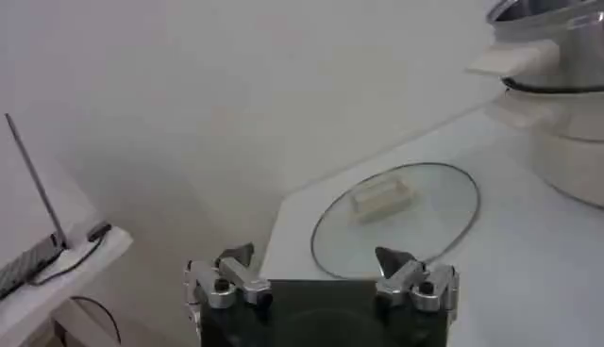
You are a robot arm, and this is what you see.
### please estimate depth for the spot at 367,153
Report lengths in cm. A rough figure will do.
About 75 centimeters from the camera.

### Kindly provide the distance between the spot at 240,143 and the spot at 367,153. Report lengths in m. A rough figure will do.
Close to 0.31 meters.

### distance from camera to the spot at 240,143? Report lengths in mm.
Somewhere near 782 millimeters.

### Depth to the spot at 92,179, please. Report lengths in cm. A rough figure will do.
I'd say 90 centimeters.

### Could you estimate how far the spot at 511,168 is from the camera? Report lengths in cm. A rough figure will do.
The spot at 511,168 sits about 46 centimeters away.

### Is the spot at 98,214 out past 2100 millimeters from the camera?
No

